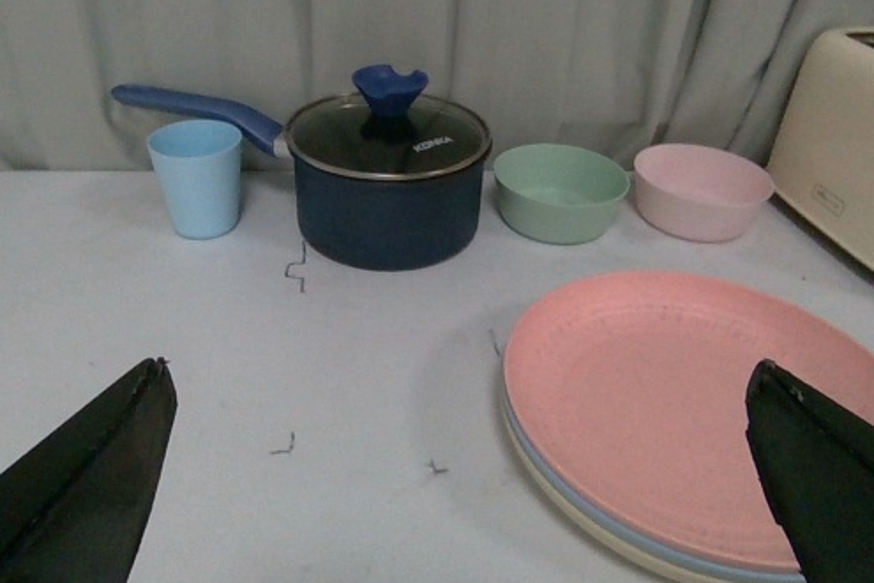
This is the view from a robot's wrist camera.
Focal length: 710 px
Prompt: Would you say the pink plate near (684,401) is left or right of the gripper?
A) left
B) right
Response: B) right

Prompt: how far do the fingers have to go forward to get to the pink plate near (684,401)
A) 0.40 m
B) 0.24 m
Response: B) 0.24 m

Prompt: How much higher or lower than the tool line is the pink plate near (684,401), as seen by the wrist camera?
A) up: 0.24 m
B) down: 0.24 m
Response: B) down: 0.24 m

